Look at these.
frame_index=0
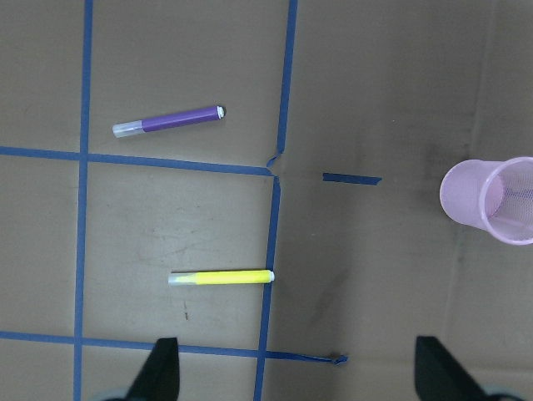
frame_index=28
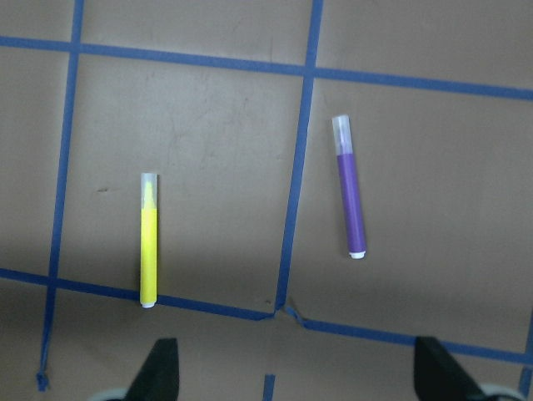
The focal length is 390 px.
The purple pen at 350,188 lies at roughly 0.36 m from the camera.
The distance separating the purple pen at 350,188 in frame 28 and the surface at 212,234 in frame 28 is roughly 0.14 m.
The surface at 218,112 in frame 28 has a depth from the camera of 0.38 m.
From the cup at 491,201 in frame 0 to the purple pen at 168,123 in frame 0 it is 0.41 m.
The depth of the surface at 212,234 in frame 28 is 0.38 m.
